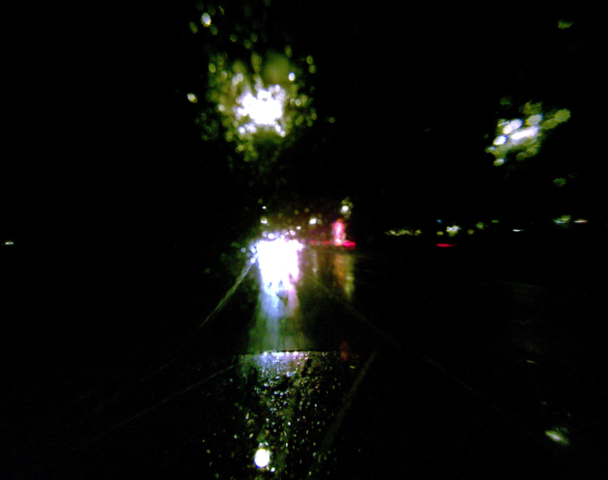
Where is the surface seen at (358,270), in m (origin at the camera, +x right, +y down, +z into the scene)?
(2.84, 1.49, 11.37)

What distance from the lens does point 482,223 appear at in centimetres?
2333

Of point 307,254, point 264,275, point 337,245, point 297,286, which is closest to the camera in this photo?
point 297,286

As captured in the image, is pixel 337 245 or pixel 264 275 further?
pixel 337 245

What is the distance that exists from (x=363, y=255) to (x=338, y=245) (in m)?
11.8

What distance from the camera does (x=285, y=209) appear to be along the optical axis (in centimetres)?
3700

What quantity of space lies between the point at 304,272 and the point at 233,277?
375 centimetres

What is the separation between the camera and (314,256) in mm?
21561

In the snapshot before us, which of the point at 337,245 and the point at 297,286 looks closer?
the point at 297,286

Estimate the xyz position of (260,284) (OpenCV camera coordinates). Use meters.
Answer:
(-1.84, 1.74, 8.80)

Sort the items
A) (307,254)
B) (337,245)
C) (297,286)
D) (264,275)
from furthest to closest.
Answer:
(337,245), (307,254), (264,275), (297,286)

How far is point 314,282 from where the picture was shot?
28.7ft

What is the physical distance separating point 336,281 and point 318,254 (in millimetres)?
15572

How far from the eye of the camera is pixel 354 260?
16685mm

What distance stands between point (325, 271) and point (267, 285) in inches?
150

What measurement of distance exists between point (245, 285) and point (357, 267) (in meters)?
6.83

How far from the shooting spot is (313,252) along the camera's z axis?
29.4m

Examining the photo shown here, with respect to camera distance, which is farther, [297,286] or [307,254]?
[307,254]

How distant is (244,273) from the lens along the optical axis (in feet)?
36.2

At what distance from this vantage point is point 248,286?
852 centimetres

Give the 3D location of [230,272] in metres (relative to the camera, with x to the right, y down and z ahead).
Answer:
(-3.98, 1.62, 11.41)

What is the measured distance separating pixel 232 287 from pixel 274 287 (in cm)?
148

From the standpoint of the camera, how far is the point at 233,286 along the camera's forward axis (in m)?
8.03
